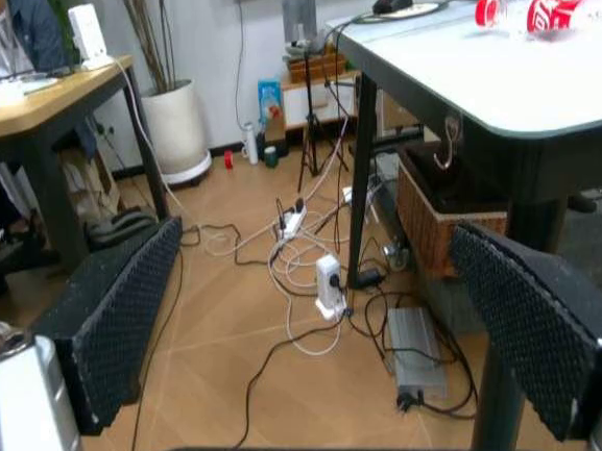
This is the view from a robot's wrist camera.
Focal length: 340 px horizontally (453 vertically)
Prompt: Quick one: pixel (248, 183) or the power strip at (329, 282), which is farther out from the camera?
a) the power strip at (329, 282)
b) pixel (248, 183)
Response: b) pixel (248, 183)

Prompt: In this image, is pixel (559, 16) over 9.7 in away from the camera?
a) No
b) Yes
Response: b) Yes

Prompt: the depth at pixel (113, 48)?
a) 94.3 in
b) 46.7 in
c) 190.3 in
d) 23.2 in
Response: a) 94.3 in

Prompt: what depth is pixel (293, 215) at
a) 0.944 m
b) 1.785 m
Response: b) 1.785 m

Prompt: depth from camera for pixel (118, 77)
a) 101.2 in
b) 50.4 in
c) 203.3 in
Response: b) 50.4 in

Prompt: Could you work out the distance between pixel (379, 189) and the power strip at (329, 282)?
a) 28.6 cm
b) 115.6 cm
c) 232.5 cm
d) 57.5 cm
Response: d) 57.5 cm

